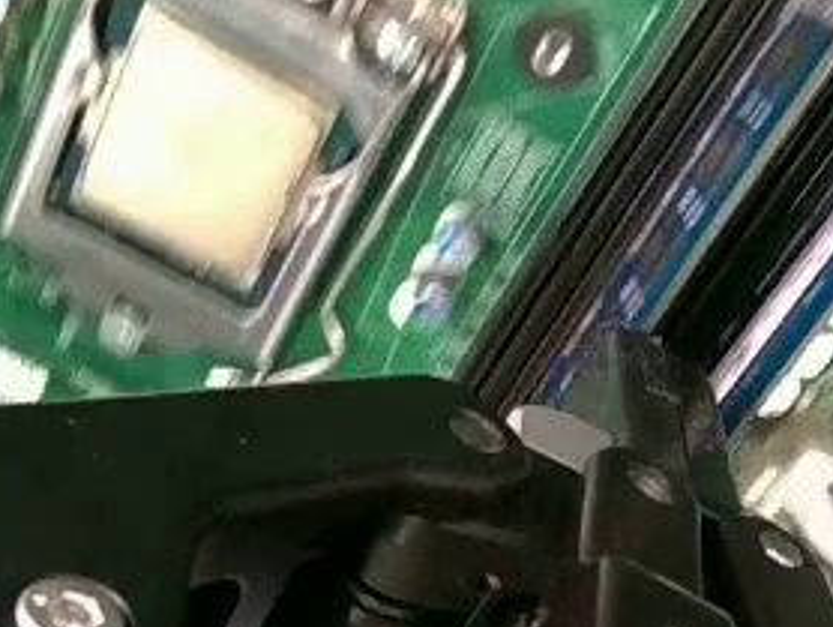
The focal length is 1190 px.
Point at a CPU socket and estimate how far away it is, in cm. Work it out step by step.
Location: (220, 124)
Edge pixels: (56, 79), (354, 205)
Size in pixels = √((354 - 56)² + (205 - 79)²) = 324 px
True size ≈ 4.6 cm
Depth = focal length × true size / size in pixels = 1190 × 4.6 / 324 = 16.9 cm
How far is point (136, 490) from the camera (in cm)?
9.0
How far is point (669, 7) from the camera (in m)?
0.169
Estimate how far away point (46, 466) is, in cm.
8.8
